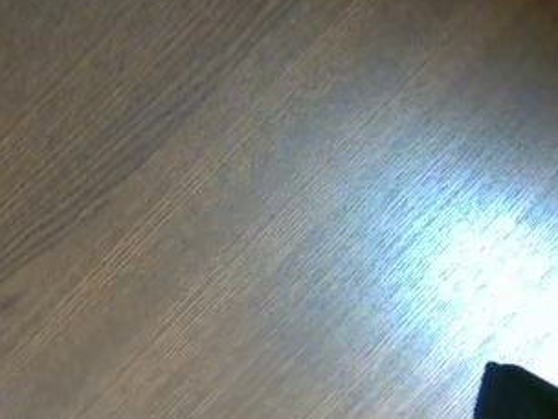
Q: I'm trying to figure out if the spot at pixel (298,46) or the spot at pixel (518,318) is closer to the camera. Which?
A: The spot at pixel (298,46), I think.
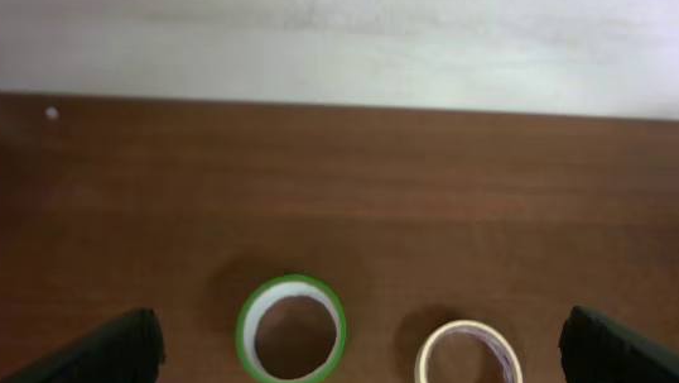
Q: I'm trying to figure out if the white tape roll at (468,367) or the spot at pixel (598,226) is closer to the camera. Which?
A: The white tape roll at (468,367), I think.
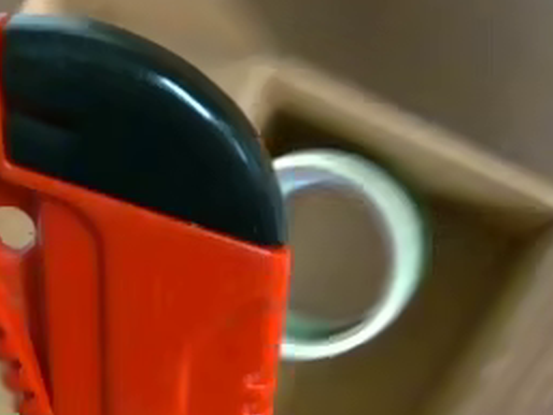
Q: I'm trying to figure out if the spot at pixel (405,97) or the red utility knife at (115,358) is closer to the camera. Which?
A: The red utility knife at (115,358), I think.
